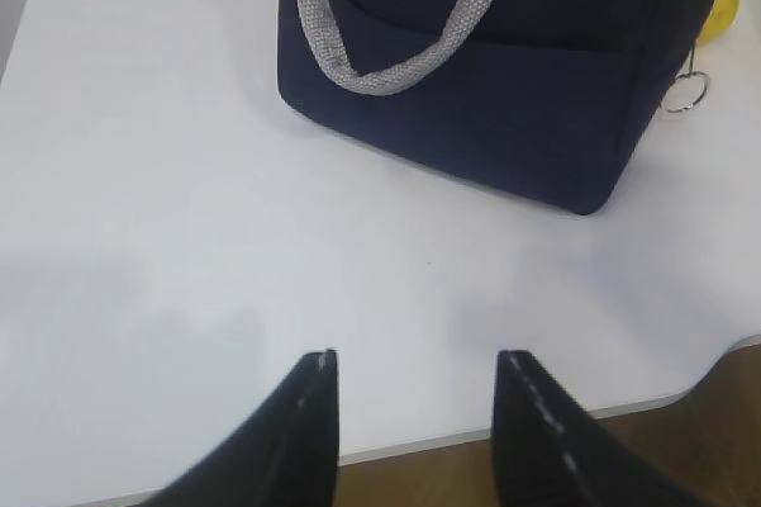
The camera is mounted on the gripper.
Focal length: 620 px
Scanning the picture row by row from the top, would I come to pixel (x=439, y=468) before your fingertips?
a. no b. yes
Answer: a
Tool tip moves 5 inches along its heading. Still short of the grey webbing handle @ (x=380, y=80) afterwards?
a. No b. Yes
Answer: b
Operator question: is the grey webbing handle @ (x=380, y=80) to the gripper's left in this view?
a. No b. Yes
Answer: b
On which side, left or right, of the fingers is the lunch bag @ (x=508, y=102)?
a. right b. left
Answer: a
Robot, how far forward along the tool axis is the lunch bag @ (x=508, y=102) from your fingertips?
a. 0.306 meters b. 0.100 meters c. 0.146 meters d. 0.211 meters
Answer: d
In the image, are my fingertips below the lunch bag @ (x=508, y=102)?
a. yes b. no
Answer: a
